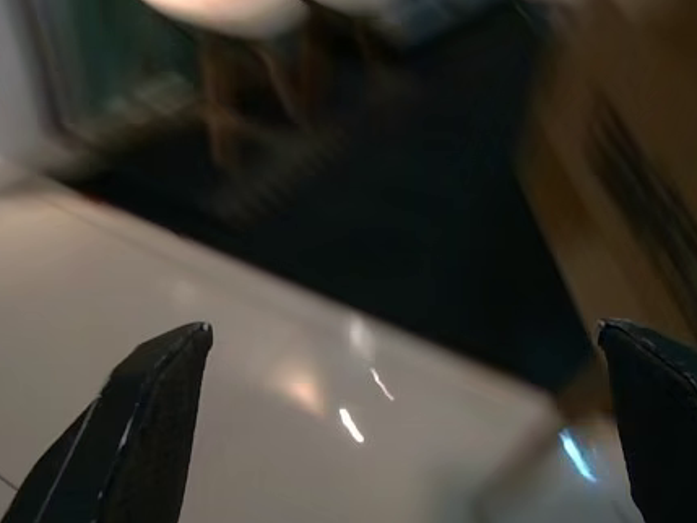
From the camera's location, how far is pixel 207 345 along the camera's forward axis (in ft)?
0.36

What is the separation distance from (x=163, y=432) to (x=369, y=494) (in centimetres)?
82.1

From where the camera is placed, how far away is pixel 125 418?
0.08 m

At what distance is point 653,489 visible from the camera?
0.297 ft

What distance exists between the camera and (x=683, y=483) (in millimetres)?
83

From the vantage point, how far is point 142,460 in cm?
8.0

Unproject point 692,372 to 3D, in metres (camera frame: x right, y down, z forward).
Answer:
(0.045, 0.015, 0.086)

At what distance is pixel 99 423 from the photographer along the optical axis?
0.260 ft

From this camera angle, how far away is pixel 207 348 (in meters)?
0.11

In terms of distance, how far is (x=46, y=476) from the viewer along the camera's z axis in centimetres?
7.2

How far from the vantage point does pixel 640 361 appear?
3.75 inches

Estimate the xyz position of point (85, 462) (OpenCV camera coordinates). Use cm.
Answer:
(-2.9, 2.2, 7.4)

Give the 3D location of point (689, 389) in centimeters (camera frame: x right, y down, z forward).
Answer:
(4.3, 1.6, 8.3)
